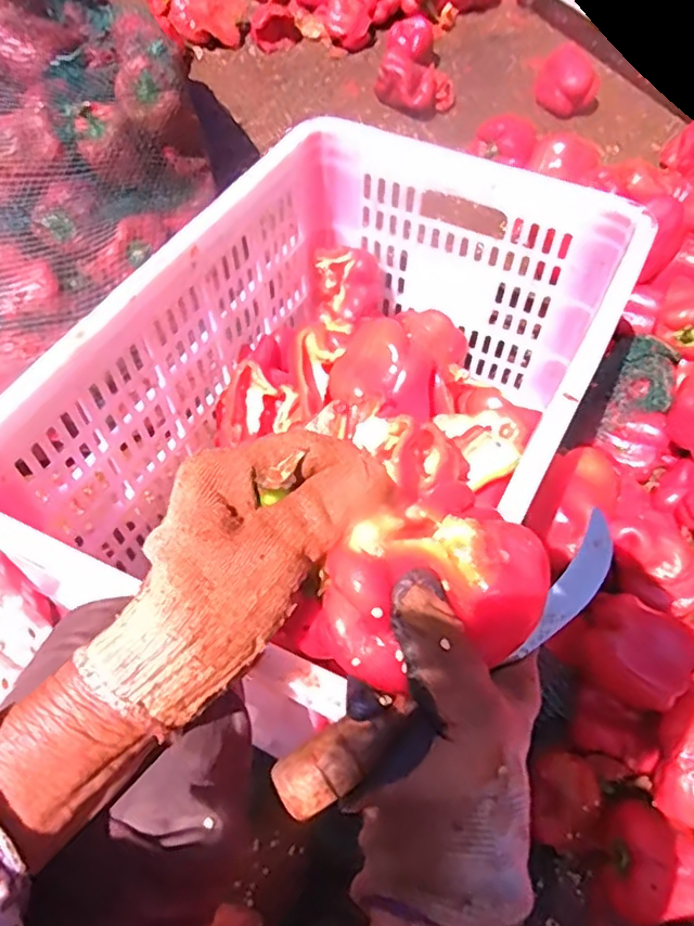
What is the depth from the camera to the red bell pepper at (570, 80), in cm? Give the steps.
Edges: (567, 42), (567, 118)
True span across the view: about 12.5 cm
Span in pixels = 118 - 42 = 76 px
Focal length: about 660 px
Depth = focal length * true span / span in pixels = 660 * 12.5 / 76 = 108.6 cm
